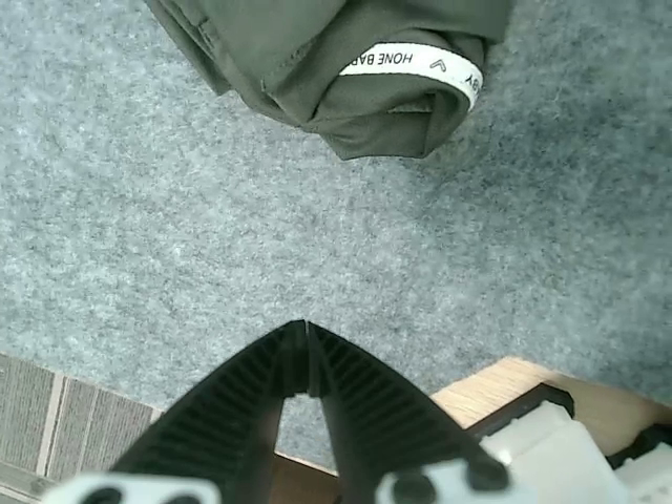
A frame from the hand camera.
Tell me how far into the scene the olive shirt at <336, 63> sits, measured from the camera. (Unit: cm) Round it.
About 17 cm from the camera.

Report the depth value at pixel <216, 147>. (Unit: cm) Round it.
About 20 cm from the camera.

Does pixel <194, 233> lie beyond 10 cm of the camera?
yes

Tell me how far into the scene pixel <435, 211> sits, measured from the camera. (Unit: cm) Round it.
19 cm, roughly.

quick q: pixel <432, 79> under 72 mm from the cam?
no

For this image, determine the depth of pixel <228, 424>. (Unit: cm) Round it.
9 cm or so.

